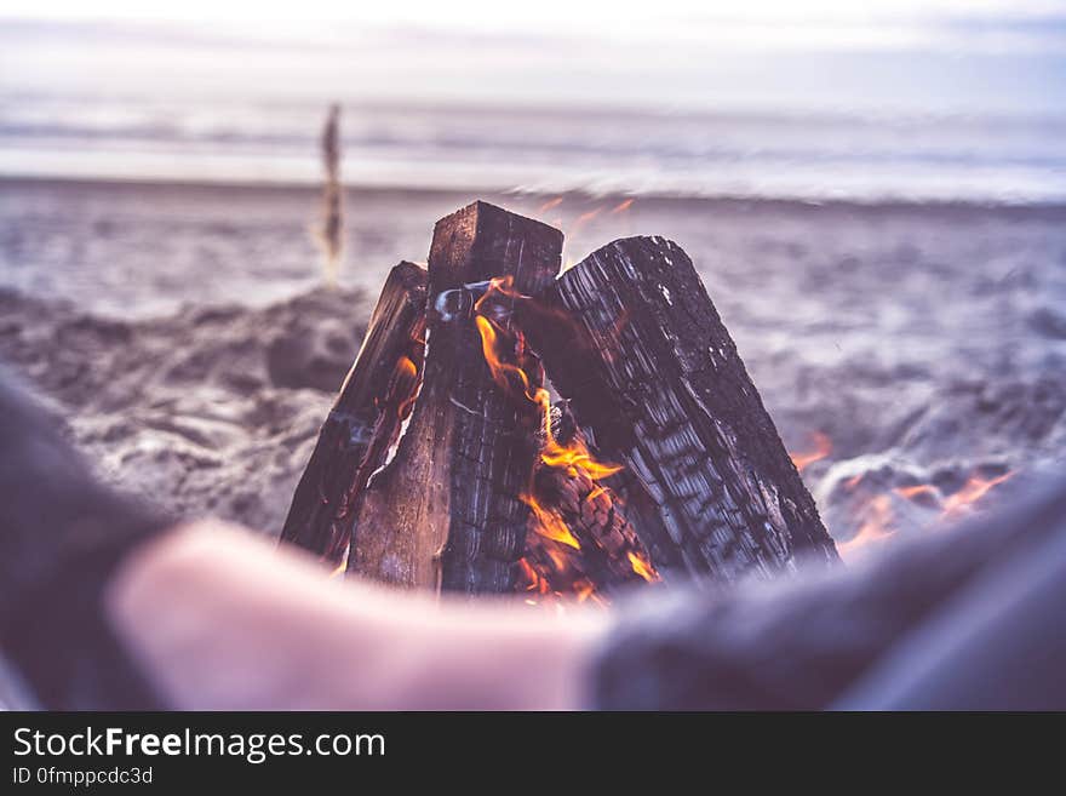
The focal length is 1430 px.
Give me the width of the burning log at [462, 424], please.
10.8 centimetres

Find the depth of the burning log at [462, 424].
121.3 centimetres

